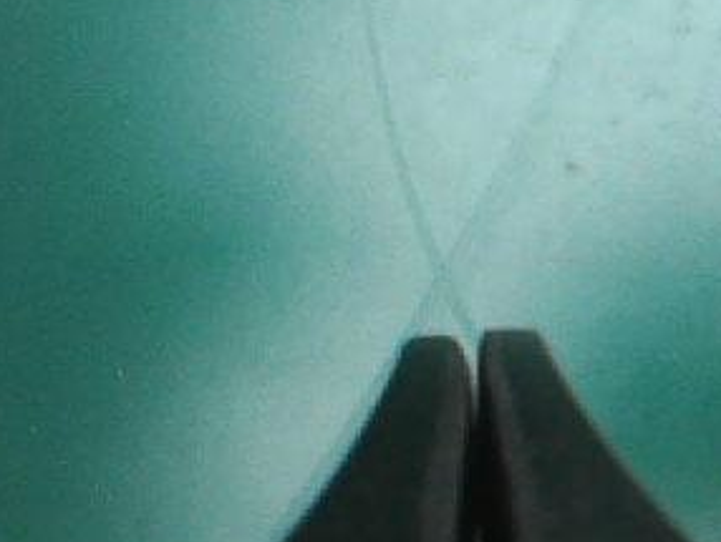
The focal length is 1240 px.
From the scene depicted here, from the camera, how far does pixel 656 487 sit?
269 mm

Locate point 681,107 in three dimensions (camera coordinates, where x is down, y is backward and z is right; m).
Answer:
(-0.034, -0.259, 0.068)

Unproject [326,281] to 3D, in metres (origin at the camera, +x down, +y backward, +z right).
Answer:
(0.002, -0.252, -0.007)

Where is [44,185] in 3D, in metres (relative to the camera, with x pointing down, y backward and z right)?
(-0.017, -0.241, -0.059)

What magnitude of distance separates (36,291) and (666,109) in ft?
0.432

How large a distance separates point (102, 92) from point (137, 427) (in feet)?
0.212

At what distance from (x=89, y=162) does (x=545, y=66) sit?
9.3 cm

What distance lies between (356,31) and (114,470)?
0.096 metres

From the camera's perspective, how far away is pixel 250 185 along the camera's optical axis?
24.7 cm

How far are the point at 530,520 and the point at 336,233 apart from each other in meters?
0.167

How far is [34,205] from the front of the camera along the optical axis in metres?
0.242

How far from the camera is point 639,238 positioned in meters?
0.261

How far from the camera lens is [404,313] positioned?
255 mm

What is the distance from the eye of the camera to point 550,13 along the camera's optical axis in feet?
0.827

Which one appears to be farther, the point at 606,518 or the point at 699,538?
the point at 699,538

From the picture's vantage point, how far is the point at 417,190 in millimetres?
252

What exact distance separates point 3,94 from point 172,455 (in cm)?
7.6

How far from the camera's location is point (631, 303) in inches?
10.35

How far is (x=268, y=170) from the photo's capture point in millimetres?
247

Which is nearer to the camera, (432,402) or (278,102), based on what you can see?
(432,402)

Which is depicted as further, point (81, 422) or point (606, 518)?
point (81, 422)
